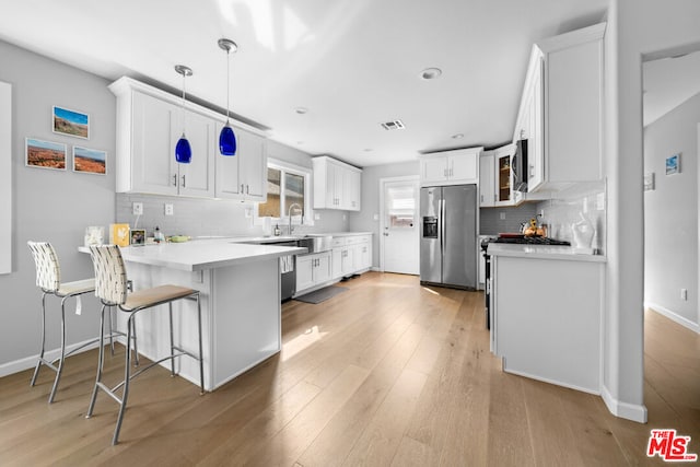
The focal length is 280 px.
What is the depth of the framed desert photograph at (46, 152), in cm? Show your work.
Endpoints: (25, 152), (66, 157)
True size ≈ 32.7 cm
Size in pixels = √((66 - 25)² + (157 - 152)²) = 41 px
Distance from the camera = focal length × true size / size in pixels = 280 × 32.7 / 41 = 223.3 cm
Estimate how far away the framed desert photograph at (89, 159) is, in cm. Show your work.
Endpoints: (72, 160), (106, 160)
True size ≈ 29.7 cm
Size in pixels = 106 - 72 = 34 px
Distance from the camera = focal length × true size / size in pixels = 280 × 29.7 / 34 = 244.6 cm
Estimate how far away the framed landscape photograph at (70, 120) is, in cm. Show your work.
Endpoints: (52, 118), (89, 126)
True size ≈ 31.5 cm
Size in pixels = √((89 - 52)² + (126 - 118)²) = 38 px
Distance from the camera = focal length × true size / size in pixels = 280 × 31.5 / 38 = 232.1 cm
